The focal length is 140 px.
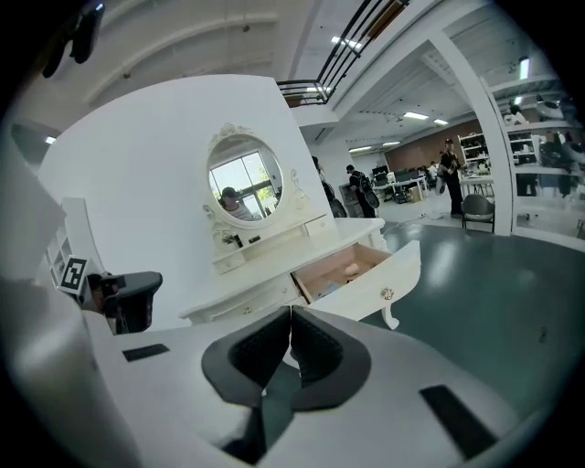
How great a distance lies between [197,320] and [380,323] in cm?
107.5

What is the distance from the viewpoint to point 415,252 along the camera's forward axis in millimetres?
327

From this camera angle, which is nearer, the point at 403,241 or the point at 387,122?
the point at 403,241

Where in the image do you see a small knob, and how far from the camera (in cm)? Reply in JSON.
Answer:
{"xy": [387, 293], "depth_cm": 31.1}

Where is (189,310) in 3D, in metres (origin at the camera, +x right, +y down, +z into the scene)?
(-0.393, 0.284, 0.421)

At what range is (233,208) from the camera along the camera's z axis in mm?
799

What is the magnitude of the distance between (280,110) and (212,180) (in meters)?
0.690

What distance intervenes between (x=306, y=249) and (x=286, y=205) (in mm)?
370

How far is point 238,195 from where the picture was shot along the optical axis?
0.805 meters

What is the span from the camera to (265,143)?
2.510 feet

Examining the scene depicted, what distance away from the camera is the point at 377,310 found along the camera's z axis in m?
0.316

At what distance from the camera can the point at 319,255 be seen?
1.643ft

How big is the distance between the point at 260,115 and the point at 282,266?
969mm

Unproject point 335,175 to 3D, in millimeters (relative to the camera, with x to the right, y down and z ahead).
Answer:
(1309, -1799, 3785)

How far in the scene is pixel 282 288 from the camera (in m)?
0.512

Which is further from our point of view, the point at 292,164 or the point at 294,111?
the point at 294,111

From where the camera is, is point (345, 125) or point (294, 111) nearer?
point (294, 111)

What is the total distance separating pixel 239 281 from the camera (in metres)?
0.535
